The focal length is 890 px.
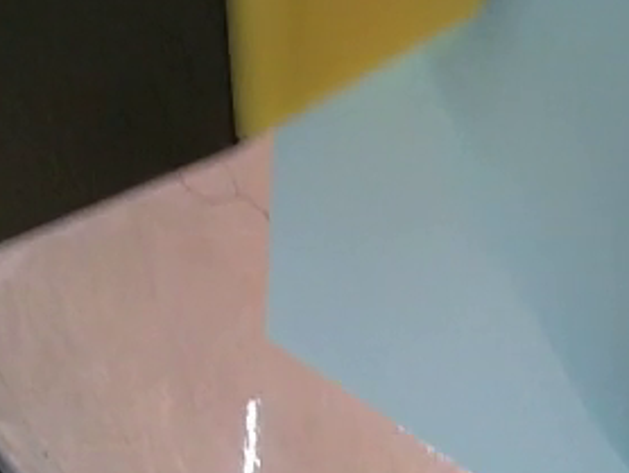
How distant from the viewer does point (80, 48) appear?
0.255 feet

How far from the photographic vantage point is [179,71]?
3.22 inches

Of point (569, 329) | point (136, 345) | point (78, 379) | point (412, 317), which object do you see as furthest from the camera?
point (78, 379)

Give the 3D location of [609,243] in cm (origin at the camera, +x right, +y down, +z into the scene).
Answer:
(3.7, 0.1, 10.7)

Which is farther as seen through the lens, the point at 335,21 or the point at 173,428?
the point at 173,428

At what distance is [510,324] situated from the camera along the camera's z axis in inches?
4.84

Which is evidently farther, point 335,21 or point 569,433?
point 569,433

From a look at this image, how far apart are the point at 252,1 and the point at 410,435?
0.087 meters

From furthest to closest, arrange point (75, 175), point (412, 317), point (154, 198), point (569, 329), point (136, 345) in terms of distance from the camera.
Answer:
point (136, 345) → point (154, 198) → point (412, 317) → point (569, 329) → point (75, 175)

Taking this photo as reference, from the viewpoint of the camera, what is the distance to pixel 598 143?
0.106 m

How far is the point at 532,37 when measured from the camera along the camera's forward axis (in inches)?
4.32

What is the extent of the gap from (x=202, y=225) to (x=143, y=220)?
23mm

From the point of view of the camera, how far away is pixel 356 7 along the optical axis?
0.090 metres

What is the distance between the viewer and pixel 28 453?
295 mm

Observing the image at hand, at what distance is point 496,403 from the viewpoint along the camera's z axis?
0.421 feet

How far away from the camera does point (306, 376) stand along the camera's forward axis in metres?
0.164

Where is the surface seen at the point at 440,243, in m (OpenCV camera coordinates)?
(0.019, 0.001, 0.130)

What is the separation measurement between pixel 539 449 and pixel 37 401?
7.52 inches

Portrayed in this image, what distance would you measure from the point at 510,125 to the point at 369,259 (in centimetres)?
3.7

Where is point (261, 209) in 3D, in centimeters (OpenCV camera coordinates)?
(-0.9, -0.5, 16.3)

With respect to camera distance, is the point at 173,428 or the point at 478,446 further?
the point at 173,428

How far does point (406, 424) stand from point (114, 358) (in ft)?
0.339

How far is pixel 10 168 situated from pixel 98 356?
0.530ft
